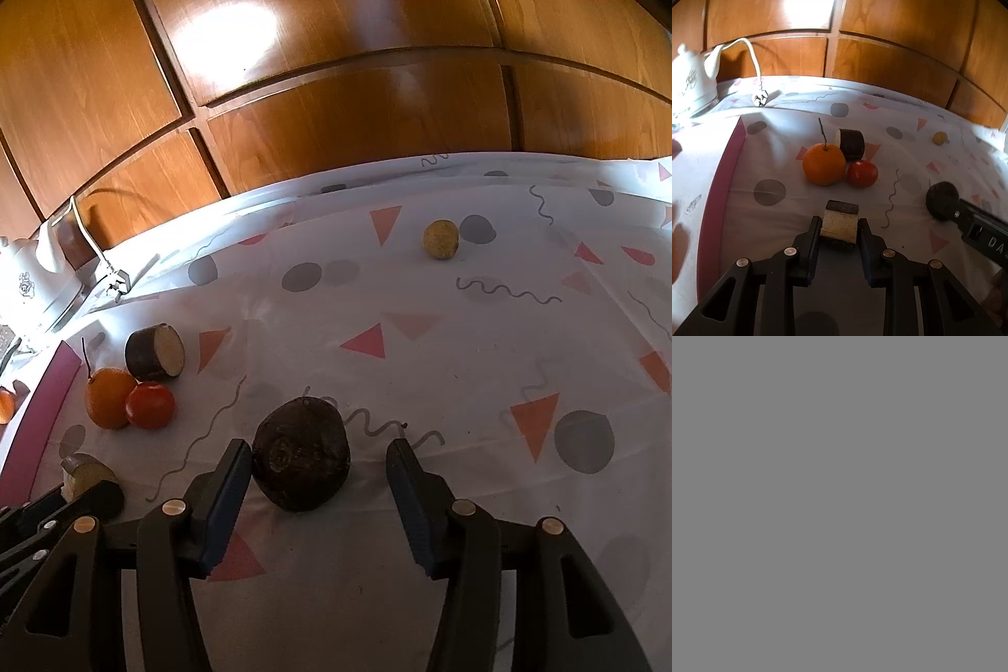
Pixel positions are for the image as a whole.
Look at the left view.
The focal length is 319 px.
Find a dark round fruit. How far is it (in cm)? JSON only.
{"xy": [301, 454], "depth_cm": 10.6}
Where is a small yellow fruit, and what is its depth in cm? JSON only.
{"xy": [440, 239], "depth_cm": 19.1}
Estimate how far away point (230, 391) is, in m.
0.173
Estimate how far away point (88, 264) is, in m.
0.437
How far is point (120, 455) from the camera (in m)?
0.159
